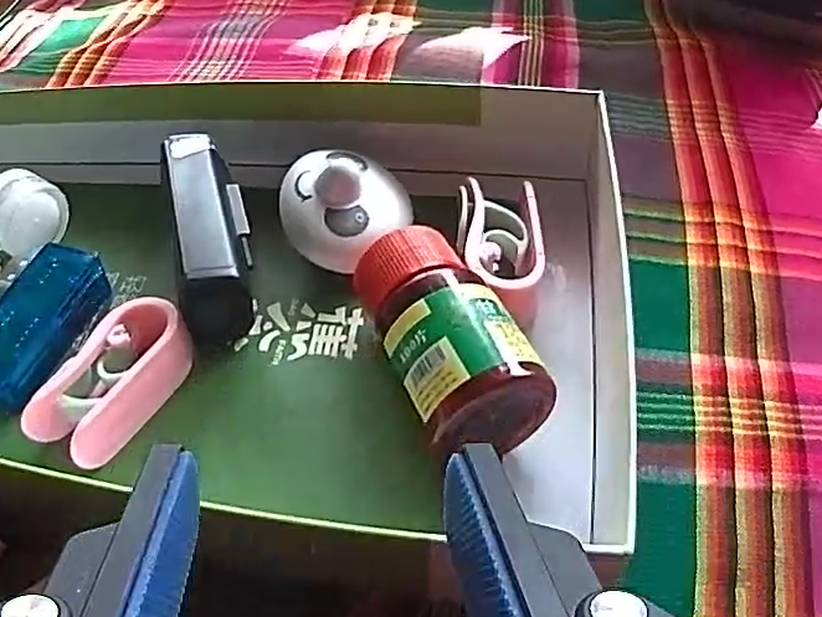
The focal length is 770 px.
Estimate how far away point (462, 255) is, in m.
0.203
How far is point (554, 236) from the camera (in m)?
0.223
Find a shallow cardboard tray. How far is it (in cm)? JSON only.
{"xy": [322, 474], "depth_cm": 18.0}
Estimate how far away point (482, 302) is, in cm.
17.2
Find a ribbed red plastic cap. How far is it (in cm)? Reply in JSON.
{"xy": [412, 251], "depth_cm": 18.6}
